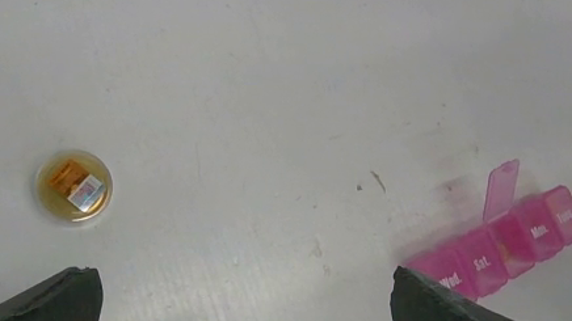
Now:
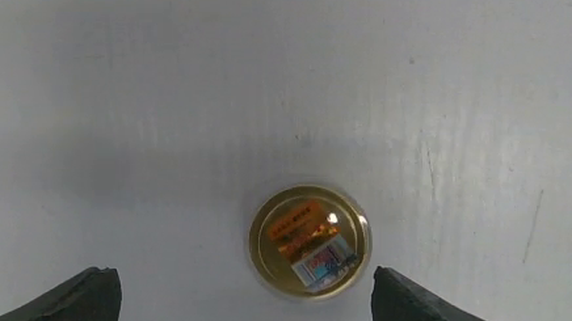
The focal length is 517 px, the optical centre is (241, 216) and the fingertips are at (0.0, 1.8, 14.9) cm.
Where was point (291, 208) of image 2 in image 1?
[59, 166]
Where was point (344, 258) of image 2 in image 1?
[97, 187]
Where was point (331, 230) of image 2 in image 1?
[86, 172]
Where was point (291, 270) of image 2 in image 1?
[68, 201]
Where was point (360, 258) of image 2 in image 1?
[107, 186]
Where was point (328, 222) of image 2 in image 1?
[84, 169]
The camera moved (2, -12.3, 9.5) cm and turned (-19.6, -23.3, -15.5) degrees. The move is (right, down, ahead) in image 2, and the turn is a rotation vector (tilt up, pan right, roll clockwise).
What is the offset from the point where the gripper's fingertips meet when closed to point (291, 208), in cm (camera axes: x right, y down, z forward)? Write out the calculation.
Match in image 1: (59, 166)
Lens distortion: small
Corrected for the turn = (59, 166) rotated by (19.6, 23.3, 15.5) degrees = (315, -41)
Shift in y = -41 − 208 = -249 px
Pixels from centre = -41 − 216 = -257 px
Depth = (focal length × move down − pixels from centre × move ahead) / shift = (517 × (-12.3) − (-257) × 9.5) / (-249) = (-6359.1 − (-2441.5)) / (-249) = -3917.6 / (-249) = 15.7 cm
Right of the camera = (x − centre x) × depth / focal length = (291 − 241) × 15.7 / 517 = 1.5 cm
Down from the camera = (y − centre y) × depth / focal length = (208 − 216) × 15.7 / 517 = -0.2 cm
Offset = (right, down, depth) − fingertips = (1.5, -0.2, 15.7) − (0.0, 1.8, 14.9) = (1.5, -2.0, 0.8) cm
Would closing now pinch that exact spot? no
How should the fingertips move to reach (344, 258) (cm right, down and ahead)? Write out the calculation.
Match in image 1: (97, 187)
Lens distortion: small
Corrected for the turn = (97, 187) rotated by (19.6, 23.3, 15.5) degrees = (347, -10)
Shift in y = -10 − 258 = -268 px
Pixels from centre = -10 − 216 = -226 px
Depth = (focal length × move down − pixels from centre × move ahead) / shift = (517 × (-12.3) − (-226) × 9.5) / (-268) = (-6359.1 − (-2147)) / (-268) = -4212.1 / (-268) = 15.7 cm
Right of the camera = (x − centre x) × depth / focal length = (344 − 241) × 15.7 / 517 = 3.1 cm
Down from the camera = (y − centre y) × depth / focal length = (258 − 216) × 15.7 / 517 = 1.3 cm
Offset = (right, down, depth) − fingertips = (3.1, 1.3, 15.7) − (0.0, 1.8, 14.9) = (3.1, -0.5, 0.8) cm
Would closing now pinch that exact spot? maybe
